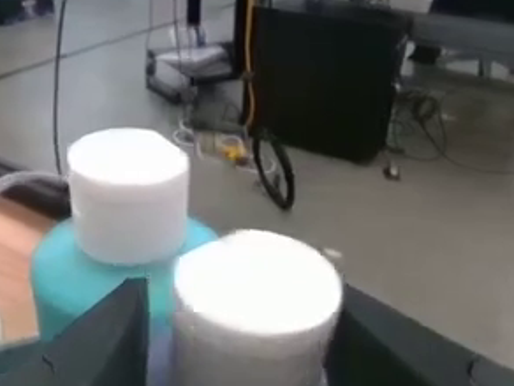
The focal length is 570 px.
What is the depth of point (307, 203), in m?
2.135
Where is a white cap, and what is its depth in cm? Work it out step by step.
Position in the image: (257, 284)
Endpoints: (175, 328), (333, 328)
Span in the image = 333 − 175 = 158 px
Physical span ≈ 2.5 cm
Distance = focal length × physical span ÷ span in the image = 570 × 2.5 ÷ 158 = 9.0 cm
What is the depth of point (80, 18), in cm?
436.2
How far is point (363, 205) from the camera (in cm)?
213.0
